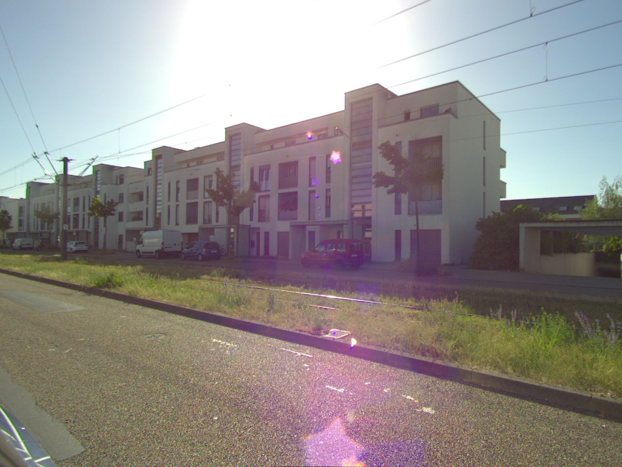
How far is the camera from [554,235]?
25.9m

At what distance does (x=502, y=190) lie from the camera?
3488 centimetres

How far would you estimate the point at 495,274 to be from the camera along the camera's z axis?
18.8 m

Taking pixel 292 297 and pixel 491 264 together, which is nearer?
pixel 292 297

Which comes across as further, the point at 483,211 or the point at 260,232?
the point at 260,232

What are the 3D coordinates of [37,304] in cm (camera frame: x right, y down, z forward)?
(-622, 157, 896)

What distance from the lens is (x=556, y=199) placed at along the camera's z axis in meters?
66.2

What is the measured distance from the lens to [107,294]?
9.90m

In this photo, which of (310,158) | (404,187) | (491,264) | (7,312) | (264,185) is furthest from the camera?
(264,185)

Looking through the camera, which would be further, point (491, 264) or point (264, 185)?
point (264, 185)

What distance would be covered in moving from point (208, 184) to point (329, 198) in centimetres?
1666

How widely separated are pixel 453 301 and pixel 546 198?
228ft

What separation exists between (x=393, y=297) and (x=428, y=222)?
16.9 metres

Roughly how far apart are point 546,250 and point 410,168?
10203mm

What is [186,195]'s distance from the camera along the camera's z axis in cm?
4605

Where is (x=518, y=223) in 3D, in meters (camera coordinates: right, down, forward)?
(12.16, -0.58, 22.53)

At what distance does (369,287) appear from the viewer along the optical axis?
12.8 metres

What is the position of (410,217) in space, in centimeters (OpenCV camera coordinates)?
(701, -110, 2709)

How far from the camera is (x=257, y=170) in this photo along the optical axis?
37.8 metres

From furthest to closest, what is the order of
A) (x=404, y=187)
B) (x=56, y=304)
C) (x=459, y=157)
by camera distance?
(x=459, y=157), (x=404, y=187), (x=56, y=304)

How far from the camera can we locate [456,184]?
2631 cm

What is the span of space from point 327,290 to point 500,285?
23.4 ft

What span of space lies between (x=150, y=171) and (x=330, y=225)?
33.3 metres
